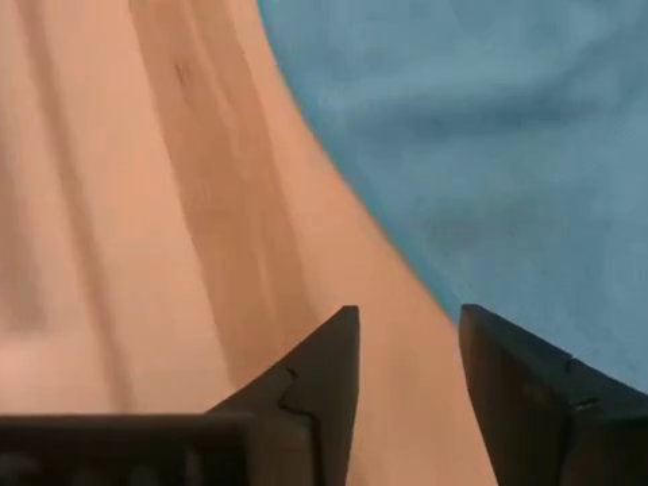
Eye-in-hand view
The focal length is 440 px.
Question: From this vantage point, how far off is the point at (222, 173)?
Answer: Somewhere near 6.7 inches.

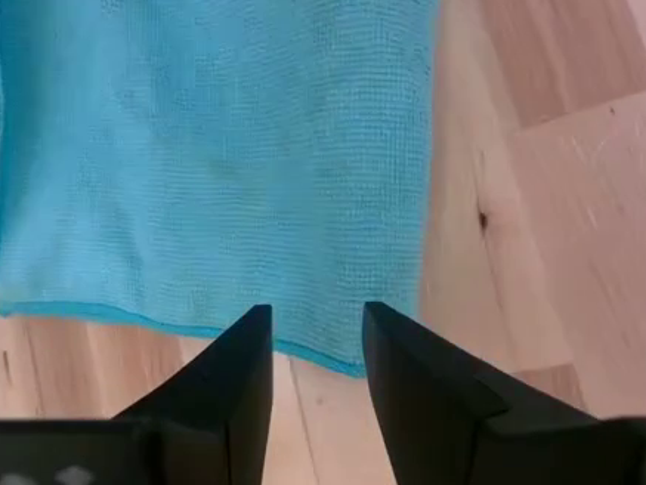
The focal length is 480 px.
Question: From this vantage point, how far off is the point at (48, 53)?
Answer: Somewhere near 7.7 inches.

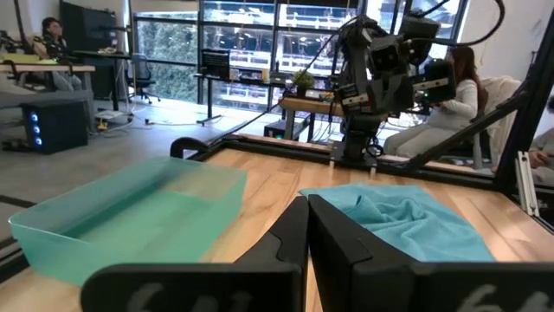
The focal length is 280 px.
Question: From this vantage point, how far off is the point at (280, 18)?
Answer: Somewhere near 161.8 inches.

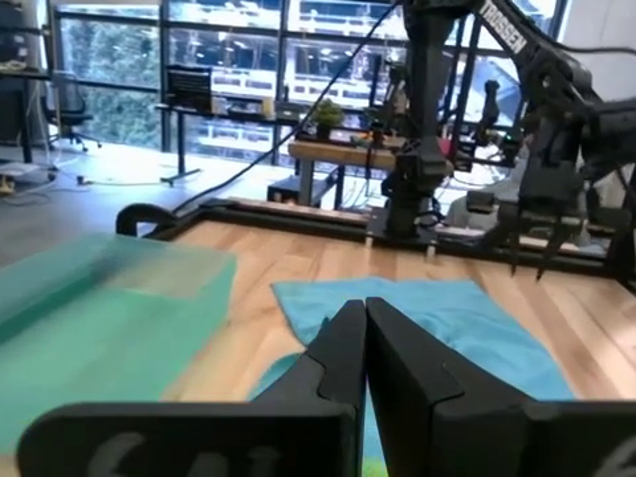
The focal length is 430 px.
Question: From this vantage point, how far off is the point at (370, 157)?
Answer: Somewhere near 87.0 inches.

